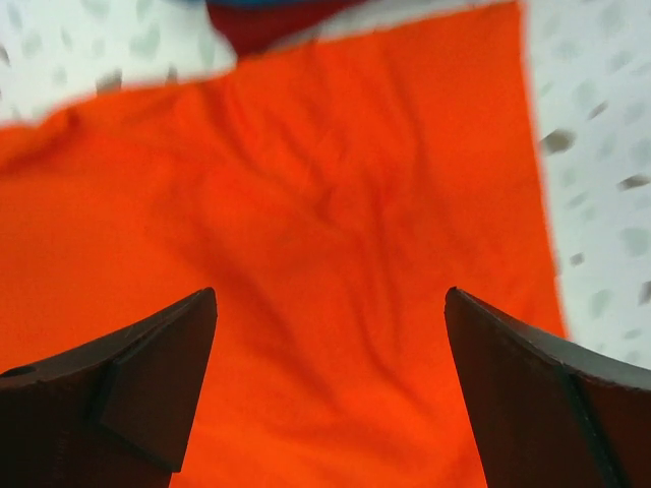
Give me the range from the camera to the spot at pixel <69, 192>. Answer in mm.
253
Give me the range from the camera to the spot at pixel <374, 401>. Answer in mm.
284
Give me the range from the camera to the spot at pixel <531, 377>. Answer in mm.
85
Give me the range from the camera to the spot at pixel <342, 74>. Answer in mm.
246
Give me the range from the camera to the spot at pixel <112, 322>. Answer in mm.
265
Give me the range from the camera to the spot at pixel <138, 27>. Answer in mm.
244
